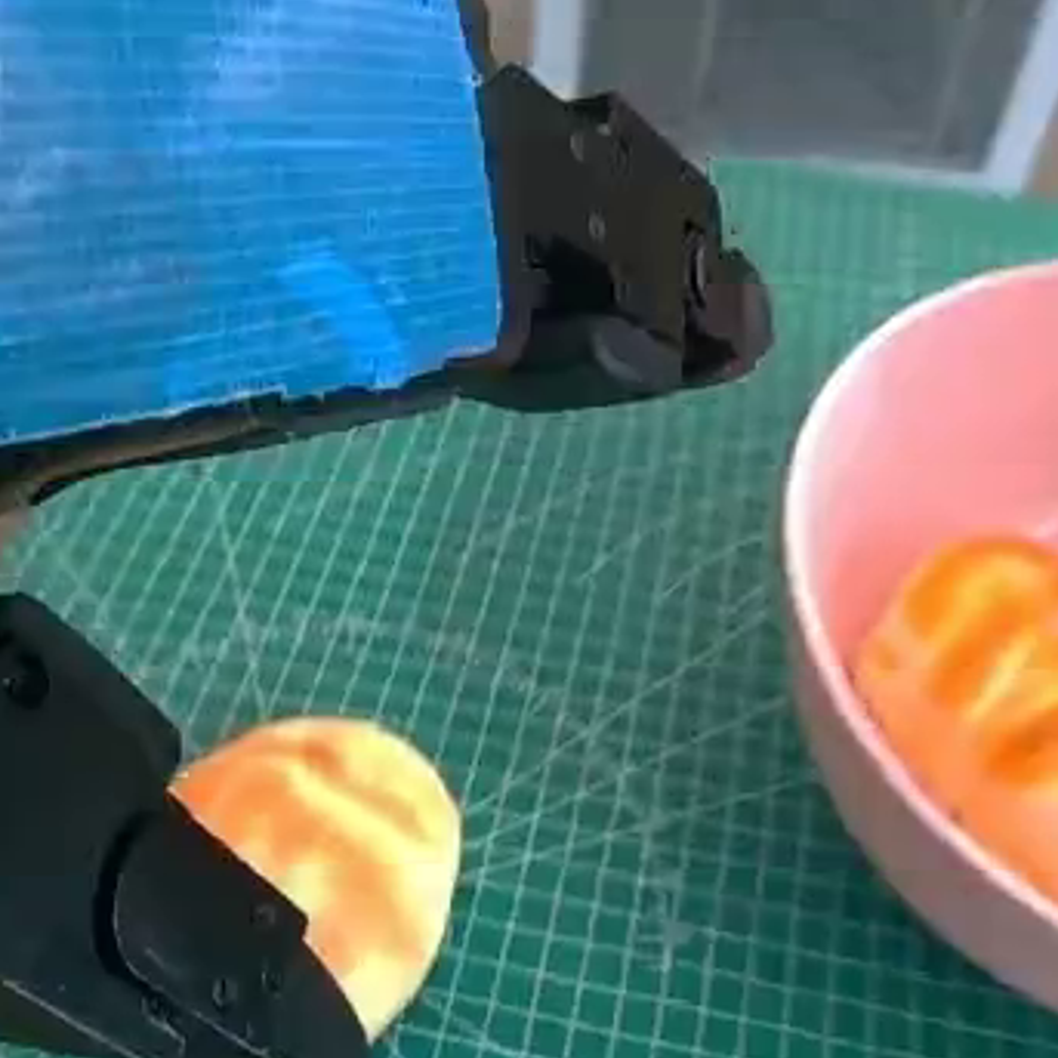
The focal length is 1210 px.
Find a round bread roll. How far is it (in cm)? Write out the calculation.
Position in the image: (334, 809)
Edge pixels: (262, 727), (436, 947)
Apparent size = √((436 − 262)² + (947 − 727)²) = 280 px
Actual size ≈ 6.3 cm
Depth = focal length × actual size / apparent size = 1210 × 6.3 / 280 = 27.2 cm
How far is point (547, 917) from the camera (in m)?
0.29
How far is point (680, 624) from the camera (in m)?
0.34
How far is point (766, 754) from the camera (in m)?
0.32
